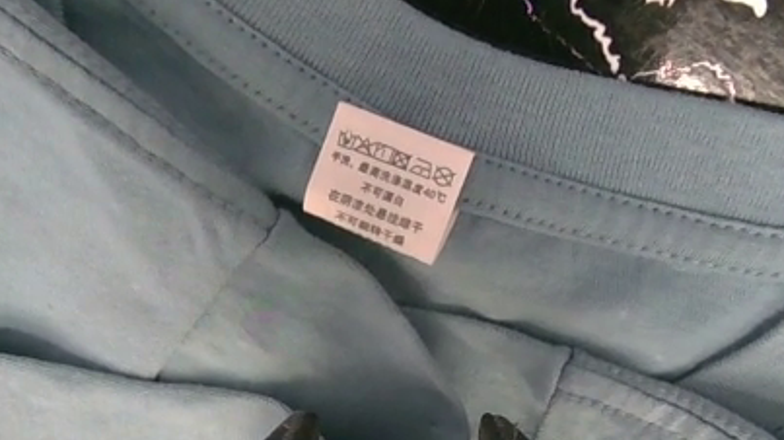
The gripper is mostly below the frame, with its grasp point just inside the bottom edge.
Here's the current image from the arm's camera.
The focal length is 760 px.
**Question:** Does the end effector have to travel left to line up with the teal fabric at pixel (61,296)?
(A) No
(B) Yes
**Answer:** (B) Yes

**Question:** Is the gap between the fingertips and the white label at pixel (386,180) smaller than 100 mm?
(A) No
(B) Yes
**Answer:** (B) Yes

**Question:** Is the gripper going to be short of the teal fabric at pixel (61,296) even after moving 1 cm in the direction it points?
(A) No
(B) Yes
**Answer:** (B) Yes

